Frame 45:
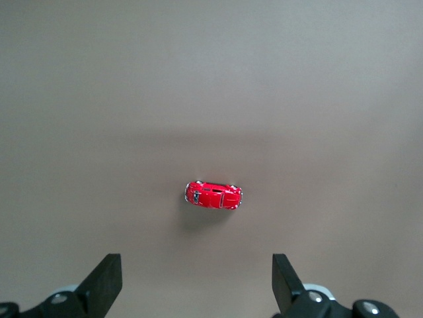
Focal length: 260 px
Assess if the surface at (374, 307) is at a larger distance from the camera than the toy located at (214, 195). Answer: No.
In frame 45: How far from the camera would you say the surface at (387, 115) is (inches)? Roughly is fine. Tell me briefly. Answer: Estimated at 19 inches.
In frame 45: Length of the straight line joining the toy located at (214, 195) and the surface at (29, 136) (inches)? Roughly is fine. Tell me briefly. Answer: roughly 15 inches
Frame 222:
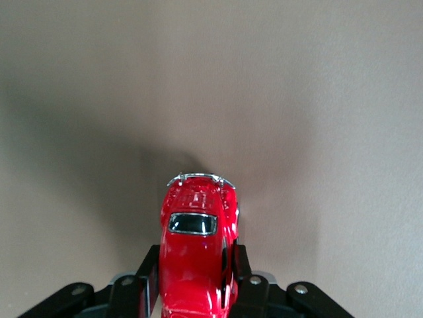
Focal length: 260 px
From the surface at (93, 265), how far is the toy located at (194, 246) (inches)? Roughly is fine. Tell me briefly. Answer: 4 inches
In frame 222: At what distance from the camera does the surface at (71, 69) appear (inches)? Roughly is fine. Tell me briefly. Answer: Looks like 7 inches.
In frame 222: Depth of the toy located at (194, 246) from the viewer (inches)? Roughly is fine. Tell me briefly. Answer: The toy located at (194, 246) sits about 5 inches away.
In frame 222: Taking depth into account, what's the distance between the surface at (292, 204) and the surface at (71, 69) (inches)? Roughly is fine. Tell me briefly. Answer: Looks like 7 inches.
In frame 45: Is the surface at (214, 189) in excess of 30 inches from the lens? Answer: No.
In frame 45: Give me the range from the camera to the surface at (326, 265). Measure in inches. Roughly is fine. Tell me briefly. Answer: It's 22 inches away.
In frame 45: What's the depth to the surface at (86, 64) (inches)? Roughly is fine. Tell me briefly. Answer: I'd estimate 18 inches.
